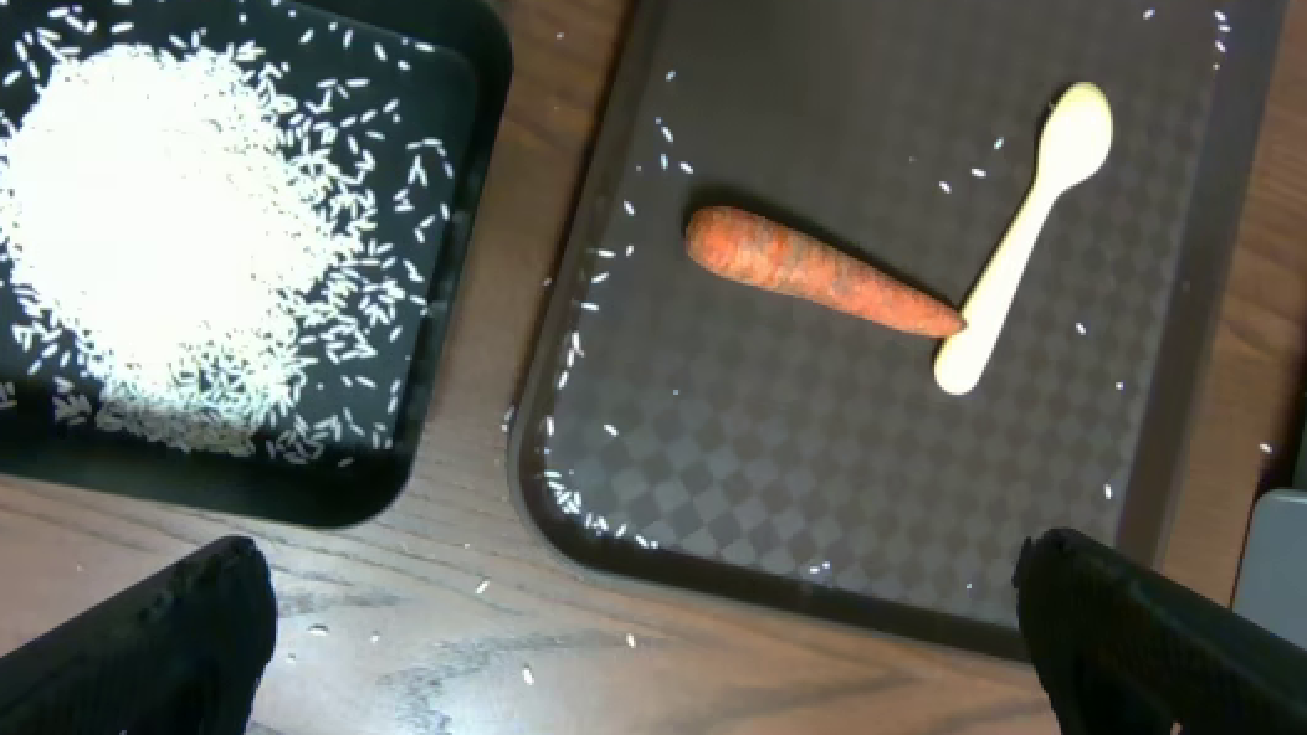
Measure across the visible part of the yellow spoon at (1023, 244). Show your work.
Actual size ≈ 16.1 cm
Opposite edges: (949, 393), (1100, 91)
Size in the image = √((1100 − 949)² + (393 − 91)²) = 338 px
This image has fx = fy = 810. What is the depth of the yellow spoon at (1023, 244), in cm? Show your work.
Distance = focal length × actual size ÷ size in the image = 810 × 16.1 ÷ 338 = 38.6 cm
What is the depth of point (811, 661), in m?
0.341
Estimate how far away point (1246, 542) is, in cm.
39.1
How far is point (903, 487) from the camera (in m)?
0.349
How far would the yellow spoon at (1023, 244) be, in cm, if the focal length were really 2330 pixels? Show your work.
Distance = focal length × actual size ÷ size in the image = 2330 × 16.1 ÷ 338 = 111.0 cm
